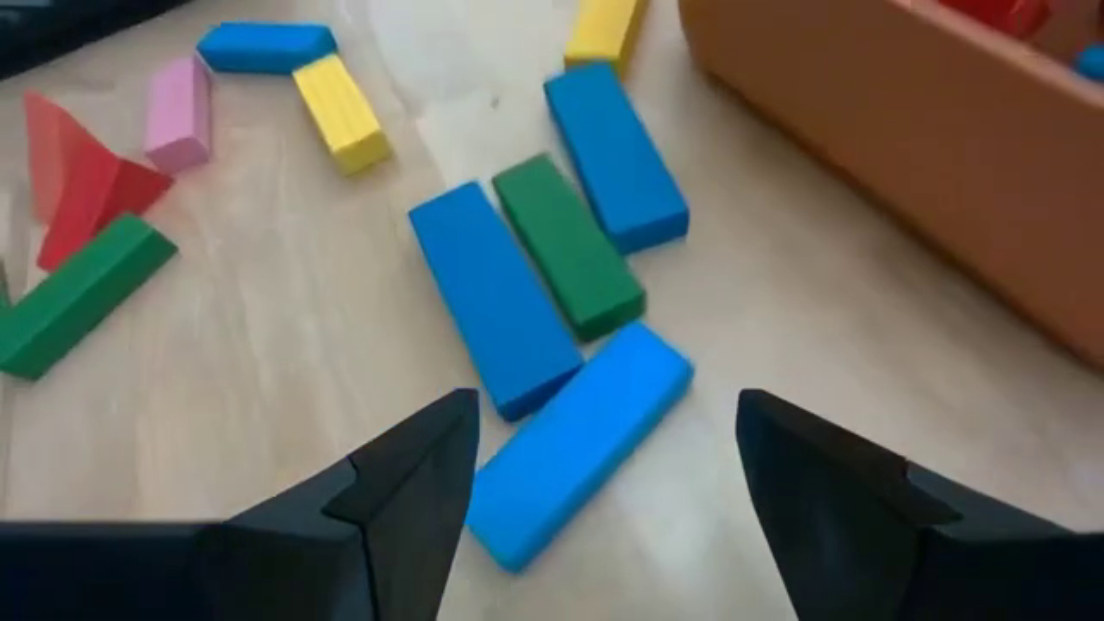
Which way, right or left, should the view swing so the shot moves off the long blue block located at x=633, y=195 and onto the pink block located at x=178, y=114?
left
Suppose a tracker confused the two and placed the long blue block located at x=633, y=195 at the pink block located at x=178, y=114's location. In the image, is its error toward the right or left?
left
